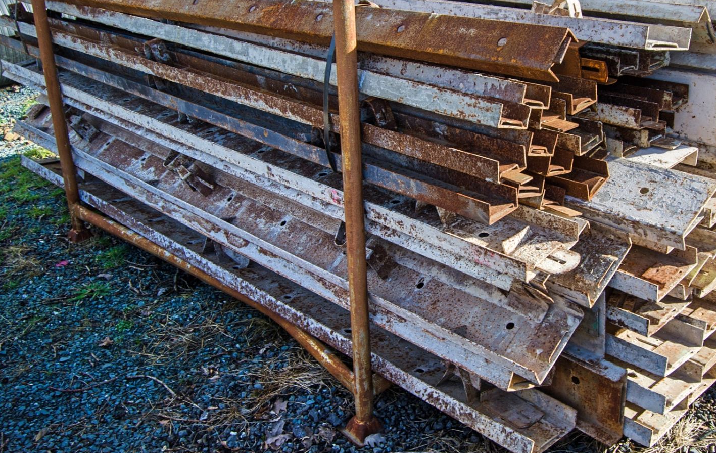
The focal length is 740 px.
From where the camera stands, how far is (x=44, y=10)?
16.3ft

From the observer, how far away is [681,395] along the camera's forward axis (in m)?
3.04

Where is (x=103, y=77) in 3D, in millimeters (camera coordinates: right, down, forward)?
(-1599, -939, 4740)

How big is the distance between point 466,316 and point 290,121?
1371 mm

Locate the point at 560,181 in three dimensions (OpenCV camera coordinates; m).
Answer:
(0.82, -0.18, 2.92)

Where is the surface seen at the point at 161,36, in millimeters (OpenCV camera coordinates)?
(-1045, -1015, 3996)

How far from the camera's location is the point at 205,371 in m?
4.01

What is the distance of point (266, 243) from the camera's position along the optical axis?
3715mm

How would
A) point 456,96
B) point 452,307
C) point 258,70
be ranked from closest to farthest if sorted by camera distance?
point 456,96 < point 452,307 < point 258,70

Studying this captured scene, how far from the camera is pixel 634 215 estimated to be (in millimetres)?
2793

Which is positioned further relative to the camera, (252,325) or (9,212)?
(9,212)

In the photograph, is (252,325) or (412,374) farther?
(252,325)

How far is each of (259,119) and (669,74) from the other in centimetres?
201

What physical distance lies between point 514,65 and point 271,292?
203 centimetres

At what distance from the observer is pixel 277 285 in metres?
4.06

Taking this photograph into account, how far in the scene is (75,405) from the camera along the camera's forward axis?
389 centimetres

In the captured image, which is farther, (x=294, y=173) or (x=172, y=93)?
(x=172, y=93)

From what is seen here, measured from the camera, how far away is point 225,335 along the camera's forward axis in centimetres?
428

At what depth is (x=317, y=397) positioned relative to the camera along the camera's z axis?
369 centimetres

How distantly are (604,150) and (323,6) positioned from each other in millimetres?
1319

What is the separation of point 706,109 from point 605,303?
1032mm

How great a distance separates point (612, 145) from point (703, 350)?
1069 millimetres

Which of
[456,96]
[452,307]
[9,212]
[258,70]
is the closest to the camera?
[456,96]
